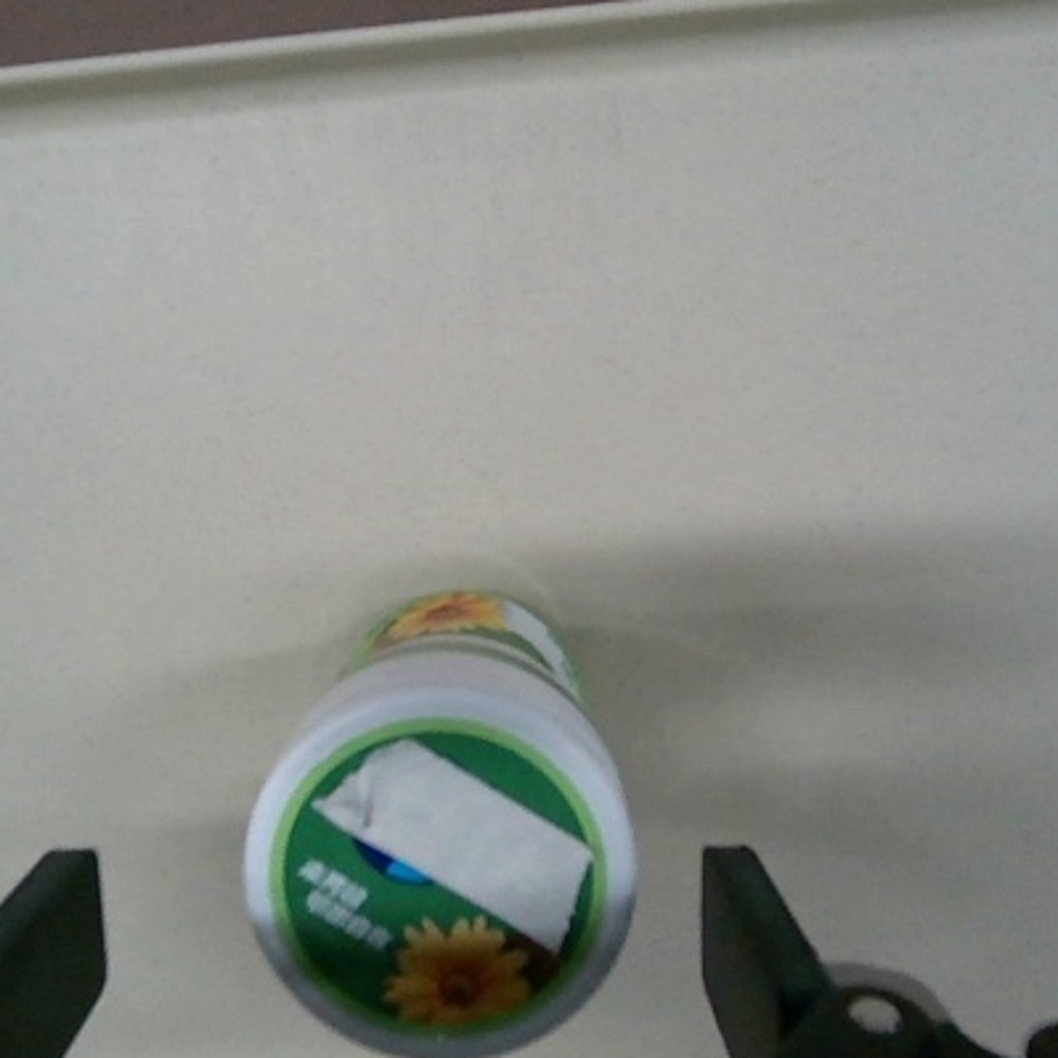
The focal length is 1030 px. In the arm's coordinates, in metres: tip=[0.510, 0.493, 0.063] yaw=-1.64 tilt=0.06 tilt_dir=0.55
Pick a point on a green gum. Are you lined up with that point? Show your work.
Green gum: pixel (438, 889)
Where the gripper would land: (407, 856)
Error right in the picture ≈ 0.006 m
Error up in the picture ≈ 0.001 m
Picture right, in the arm's axes = (cos(yaw), sin(yaw)) = (cos(-1.64), sin(-1.64)) = (-0.069, -0.998)
Picture up, in the arm's axes = (-sin(yaw), cos(yaw)) = (0.998, -0.069)
Move = error right * picture right + error up * picture up = 0.006 * (-0.069, -0.998) + 0.001 * (0.998, -0.069) = (0.001, -0.006) m
New position = tip + move = (0.510, 0.493) + (0.001, -0.006) = (0.511, 0.487) m
Length of the move = sqrt(0.001^2 + (-0.006)^2) = 0.006 m
Lined up (within 0.02 m)? 0.006 < 0.02, so yes
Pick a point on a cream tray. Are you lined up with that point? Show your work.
Cream tray: pixel (990, 346)
Where the gripper would land: (407, 856)
Error right in the picture ≈ 0.117 m
Error up in the picture ≈ 0.080 m
Picture right, in the arm's axes = (cos(yaw), sin(yaw)) = (cos(-1.64), sin(-1.64)) = (-0.069, -0.998)
Picture up, in the arm's axes = (-sin(yaw), cos(yaw)) = (0.998, -0.069)
Move = error right * picture right + error up * picture up = 0.117 * (-0.069, -0.998) + 0.080 * (0.998, -0.069) = (0.072, -0.122) m
New position = tip + move = (0.510, 0.493) + (0.072, -0.122) = (0.582, 0.371) m
Length of the move = sqrt(0.072^2 + (-0.122)^2) = 0.142 m
Lined up (within 0.02 m)? 0.142 >= 0.02, so no
